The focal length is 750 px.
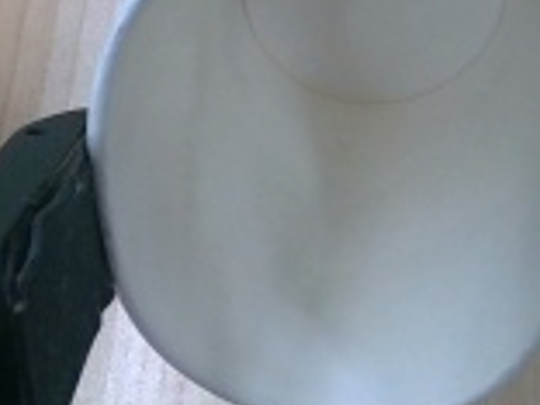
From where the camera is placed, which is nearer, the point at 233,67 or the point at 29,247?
the point at 29,247

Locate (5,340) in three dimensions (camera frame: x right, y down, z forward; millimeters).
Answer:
(-27, 14, 77)

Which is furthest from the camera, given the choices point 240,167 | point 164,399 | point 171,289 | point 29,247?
point 164,399

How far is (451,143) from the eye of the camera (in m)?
0.132

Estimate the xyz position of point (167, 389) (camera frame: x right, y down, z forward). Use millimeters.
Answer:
(-27, 50, 202)

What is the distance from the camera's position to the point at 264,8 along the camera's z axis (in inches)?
5.60

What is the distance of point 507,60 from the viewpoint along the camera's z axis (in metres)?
0.122

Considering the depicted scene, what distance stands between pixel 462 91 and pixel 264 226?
0.045 m

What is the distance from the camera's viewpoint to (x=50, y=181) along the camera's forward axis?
8.5 centimetres

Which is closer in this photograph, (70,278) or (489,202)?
(70,278)

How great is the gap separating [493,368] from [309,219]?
0.044 metres

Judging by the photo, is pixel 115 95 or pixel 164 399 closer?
pixel 115 95

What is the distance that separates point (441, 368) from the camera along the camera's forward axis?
0.102m

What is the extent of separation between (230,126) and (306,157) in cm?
1.7

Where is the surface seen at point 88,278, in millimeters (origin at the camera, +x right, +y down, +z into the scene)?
(-23, 10, 96)

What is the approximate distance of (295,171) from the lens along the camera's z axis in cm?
13.8

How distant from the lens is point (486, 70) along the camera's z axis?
5.19 inches

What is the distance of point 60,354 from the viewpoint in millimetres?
87

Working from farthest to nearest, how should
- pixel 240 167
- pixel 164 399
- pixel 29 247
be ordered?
pixel 164 399
pixel 240 167
pixel 29 247

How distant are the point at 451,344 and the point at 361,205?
37 millimetres

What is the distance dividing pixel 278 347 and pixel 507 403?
0.102 metres

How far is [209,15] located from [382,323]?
5.7cm

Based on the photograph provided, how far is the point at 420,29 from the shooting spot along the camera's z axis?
13.9 centimetres
